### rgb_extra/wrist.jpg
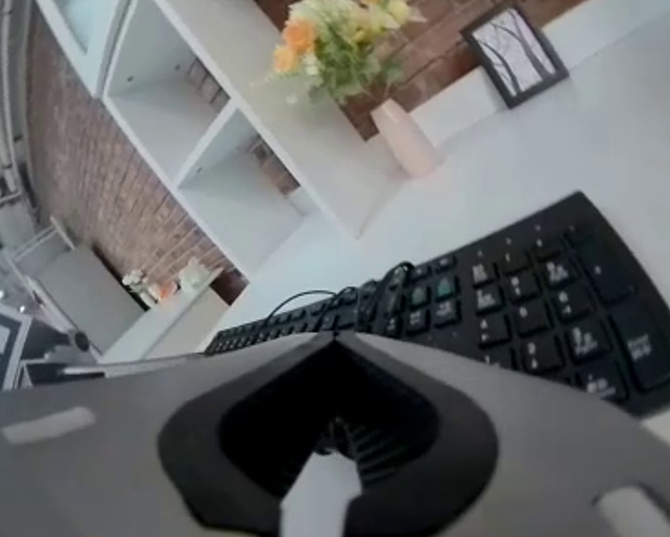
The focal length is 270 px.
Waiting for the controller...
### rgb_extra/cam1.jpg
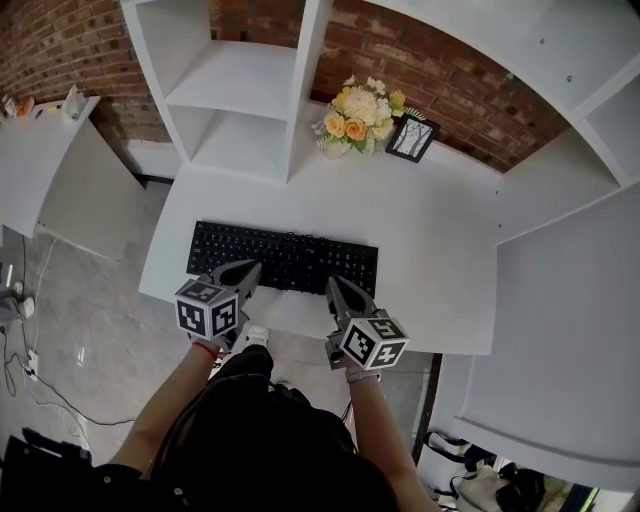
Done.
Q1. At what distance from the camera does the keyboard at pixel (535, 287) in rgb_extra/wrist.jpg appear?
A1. 11.7 cm

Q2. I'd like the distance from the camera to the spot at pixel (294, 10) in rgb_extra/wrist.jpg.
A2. 22.7 cm

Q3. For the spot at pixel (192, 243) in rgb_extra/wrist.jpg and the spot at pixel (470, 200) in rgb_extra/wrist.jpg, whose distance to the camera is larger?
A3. The spot at pixel (192, 243) in rgb_extra/wrist.jpg

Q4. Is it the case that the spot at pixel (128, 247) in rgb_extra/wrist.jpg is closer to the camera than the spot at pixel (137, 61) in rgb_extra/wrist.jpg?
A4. No

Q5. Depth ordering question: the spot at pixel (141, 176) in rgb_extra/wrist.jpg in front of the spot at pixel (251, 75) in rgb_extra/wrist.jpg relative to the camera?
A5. No

